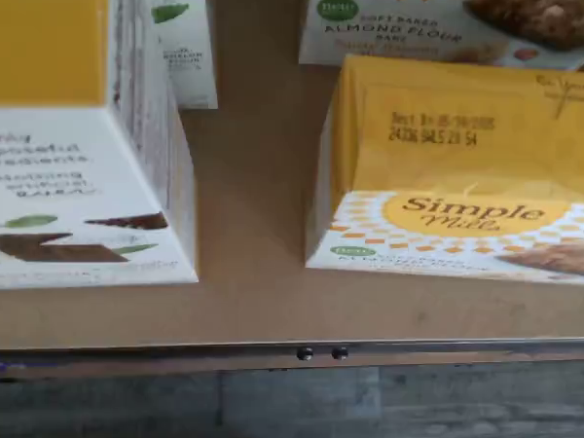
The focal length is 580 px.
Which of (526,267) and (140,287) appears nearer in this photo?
(526,267)

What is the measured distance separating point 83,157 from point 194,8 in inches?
4.94

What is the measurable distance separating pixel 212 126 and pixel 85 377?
77.5 centimetres

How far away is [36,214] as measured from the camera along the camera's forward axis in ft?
0.511

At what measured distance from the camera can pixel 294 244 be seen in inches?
11.78

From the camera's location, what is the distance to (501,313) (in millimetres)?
296

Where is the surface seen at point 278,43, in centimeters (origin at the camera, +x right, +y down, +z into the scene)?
(-0.7, -9.7, 32.7)

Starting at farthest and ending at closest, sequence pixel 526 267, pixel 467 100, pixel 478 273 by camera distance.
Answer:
pixel 478 273 > pixel 526 267 > pixel 467 100

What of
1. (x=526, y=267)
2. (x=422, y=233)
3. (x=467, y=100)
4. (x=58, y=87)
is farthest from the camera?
(x=526, y=267)

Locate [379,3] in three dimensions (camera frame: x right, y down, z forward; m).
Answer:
(0.040, -0.098, 0.269)

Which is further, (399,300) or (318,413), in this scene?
(318,413)

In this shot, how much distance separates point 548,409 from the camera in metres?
0.986

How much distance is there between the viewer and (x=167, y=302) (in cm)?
28.7

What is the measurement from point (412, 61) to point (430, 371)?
0.889 meters

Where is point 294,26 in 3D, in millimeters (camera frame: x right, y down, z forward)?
(1, -108, 331)

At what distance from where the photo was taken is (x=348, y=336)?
0.289m

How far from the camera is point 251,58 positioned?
12.75 inches

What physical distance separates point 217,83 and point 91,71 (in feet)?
0.668

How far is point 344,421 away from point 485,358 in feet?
0.824

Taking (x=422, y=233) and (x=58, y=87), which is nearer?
(x=58, y=87)

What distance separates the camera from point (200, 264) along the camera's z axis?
0.962ft

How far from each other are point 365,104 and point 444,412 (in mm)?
908

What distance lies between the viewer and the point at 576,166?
0.575ft
